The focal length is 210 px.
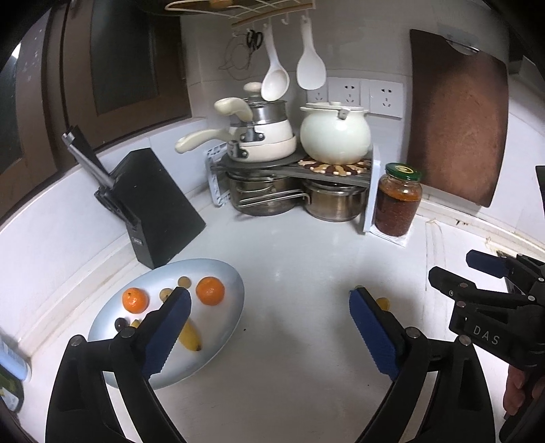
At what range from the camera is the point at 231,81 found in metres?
0.474

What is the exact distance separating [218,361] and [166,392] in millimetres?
93

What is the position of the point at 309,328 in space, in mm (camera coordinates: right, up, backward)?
(56, -138, -272)

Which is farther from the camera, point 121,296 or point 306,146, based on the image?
point 306,146

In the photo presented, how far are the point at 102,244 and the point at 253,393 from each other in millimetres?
420

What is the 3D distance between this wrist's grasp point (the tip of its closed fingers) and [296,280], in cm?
22.7

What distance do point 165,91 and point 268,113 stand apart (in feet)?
1.008

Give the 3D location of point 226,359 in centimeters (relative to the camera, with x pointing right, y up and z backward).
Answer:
(-5.9, -17.2, -24.1)

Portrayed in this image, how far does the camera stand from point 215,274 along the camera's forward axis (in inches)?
13.96

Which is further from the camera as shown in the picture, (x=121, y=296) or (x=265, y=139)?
(x=265, y=139)

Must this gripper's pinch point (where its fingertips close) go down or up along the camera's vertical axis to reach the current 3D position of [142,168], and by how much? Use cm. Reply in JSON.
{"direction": "up", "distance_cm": 14.3}

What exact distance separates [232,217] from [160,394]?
427 millimetres

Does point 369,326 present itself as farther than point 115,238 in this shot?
No

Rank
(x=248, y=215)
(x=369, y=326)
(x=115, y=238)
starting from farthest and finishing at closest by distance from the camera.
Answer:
(x=248, y=215)
(x=115, y=238)
(x=369, y=326)

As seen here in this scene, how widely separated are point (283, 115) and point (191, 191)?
315 millimetres

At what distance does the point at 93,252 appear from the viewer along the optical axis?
1.106 ft

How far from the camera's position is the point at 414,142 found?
1.216 ft

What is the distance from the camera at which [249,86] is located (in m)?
0.396

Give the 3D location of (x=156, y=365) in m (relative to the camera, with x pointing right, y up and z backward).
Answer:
(-0.045, -0.053, -0.062)

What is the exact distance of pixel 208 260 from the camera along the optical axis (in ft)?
1.204

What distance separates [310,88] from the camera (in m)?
0.368

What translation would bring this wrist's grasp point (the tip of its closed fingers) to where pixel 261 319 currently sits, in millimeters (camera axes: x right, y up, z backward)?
(-12, -96, -161)

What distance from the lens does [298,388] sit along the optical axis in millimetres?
202

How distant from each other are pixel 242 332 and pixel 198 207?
395 mm

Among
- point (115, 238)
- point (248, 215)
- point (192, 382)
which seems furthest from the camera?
point (248, 215)

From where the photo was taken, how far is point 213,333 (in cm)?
27.0

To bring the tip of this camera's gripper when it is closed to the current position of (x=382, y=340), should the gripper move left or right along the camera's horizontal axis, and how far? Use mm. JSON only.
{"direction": "right", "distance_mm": 47}
